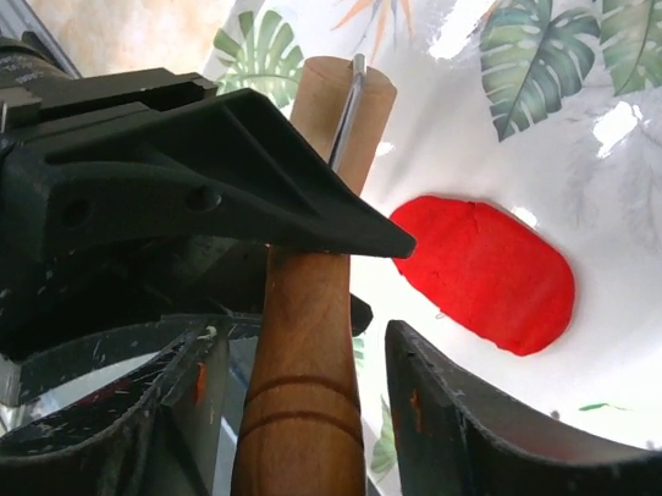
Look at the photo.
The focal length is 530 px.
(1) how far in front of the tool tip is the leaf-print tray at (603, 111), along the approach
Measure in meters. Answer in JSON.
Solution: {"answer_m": 0.124}
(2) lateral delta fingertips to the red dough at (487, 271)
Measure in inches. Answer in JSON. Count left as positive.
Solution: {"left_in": -3.9}
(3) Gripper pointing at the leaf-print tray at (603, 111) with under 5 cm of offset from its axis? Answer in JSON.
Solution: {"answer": false}
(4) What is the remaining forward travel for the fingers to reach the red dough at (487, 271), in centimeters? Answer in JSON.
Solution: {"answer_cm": 10.3}
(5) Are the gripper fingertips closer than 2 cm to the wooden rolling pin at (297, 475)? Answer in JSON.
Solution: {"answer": false}
